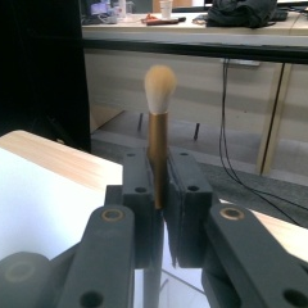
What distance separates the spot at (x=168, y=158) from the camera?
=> 0.10 m
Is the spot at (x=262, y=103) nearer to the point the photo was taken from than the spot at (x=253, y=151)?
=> yes
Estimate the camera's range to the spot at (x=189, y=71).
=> 1.45 m
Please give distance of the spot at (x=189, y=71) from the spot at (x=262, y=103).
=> 0.39 m
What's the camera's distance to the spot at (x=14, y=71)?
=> 1.49 m
